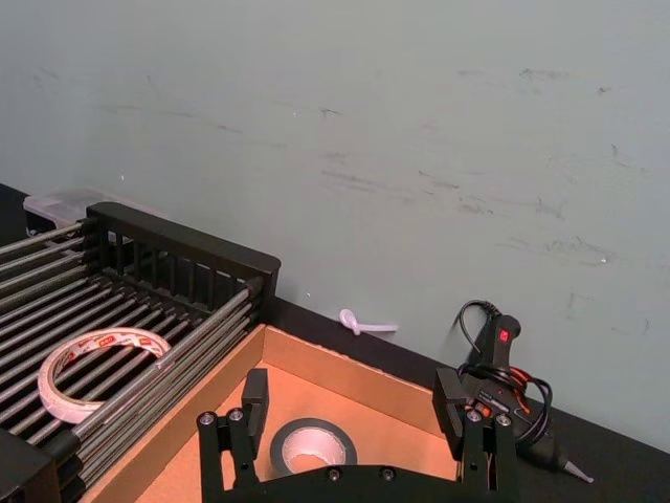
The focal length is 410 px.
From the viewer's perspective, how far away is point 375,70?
14.69 inches

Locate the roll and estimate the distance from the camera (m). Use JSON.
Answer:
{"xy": [311, 449], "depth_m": 0.300}

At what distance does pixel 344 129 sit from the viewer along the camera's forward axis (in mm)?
402

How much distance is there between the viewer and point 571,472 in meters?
0.327

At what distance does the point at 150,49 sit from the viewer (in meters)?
0.460

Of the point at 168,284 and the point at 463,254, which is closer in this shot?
the point at 463,254

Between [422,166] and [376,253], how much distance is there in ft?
0.334

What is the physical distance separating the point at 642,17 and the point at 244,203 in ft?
1.281

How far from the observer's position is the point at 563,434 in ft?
1.212

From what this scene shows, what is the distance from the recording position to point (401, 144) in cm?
38.6

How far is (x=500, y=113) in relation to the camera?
1.134 ft

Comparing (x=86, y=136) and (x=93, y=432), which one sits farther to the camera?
(x=86, y=136)

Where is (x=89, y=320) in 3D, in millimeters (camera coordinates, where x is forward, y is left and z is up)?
(383, 232, -59)

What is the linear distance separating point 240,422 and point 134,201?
0.480m

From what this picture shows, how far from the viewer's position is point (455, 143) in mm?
367

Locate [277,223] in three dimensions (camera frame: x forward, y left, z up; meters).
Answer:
(0.470, 0.068, 0.039)

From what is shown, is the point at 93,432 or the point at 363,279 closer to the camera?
the point at 93,432

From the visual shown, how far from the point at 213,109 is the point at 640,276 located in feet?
1.462
